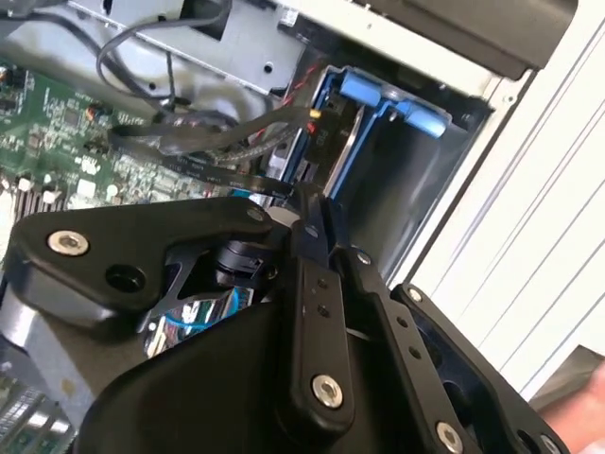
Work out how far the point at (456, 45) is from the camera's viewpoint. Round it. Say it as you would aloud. fourteen centimetres
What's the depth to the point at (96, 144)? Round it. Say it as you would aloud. thirty centimetres
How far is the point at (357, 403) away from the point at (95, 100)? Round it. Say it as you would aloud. thirty-one centimetres
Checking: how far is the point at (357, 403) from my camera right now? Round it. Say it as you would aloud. seven centimetres
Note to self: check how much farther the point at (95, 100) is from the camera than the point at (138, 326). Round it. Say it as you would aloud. twenty-two centimetres
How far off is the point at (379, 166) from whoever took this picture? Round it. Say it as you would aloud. twenty-eight centimetres
